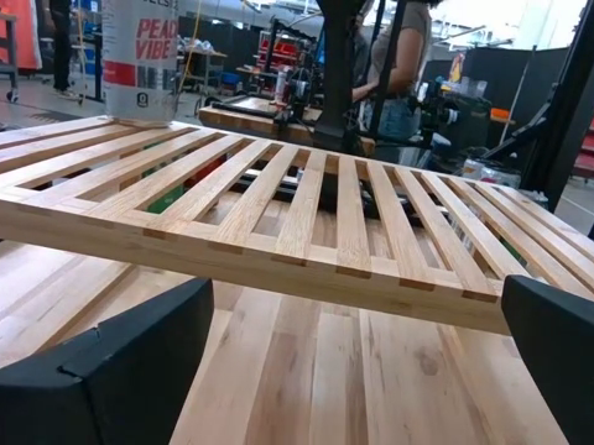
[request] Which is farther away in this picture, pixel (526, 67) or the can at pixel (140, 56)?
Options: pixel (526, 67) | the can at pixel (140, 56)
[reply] pixel (526, 67)
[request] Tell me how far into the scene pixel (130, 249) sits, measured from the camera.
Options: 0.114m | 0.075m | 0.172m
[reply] 0.172m
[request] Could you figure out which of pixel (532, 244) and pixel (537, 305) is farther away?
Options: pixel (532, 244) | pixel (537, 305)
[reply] pixel (532, 244)
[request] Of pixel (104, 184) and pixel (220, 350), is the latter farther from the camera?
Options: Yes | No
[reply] Yes
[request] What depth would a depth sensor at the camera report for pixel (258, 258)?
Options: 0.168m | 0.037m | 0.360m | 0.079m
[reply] 0.168m
